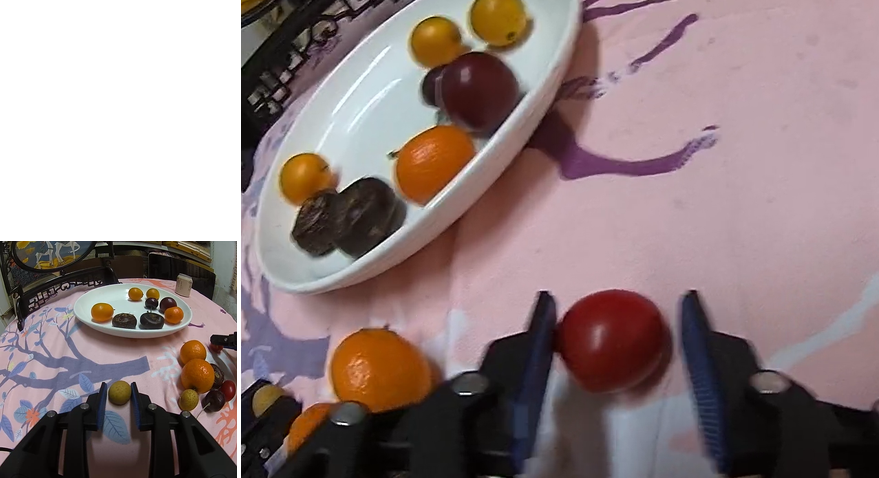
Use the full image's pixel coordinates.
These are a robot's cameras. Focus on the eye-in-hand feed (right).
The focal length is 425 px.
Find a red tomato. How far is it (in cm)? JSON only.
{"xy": [615, 339], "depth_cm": 10.9}
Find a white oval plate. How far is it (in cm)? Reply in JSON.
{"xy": [552, 22], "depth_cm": 22.4}
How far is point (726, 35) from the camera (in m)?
0.192
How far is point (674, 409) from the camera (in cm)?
11.4
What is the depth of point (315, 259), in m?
0.194
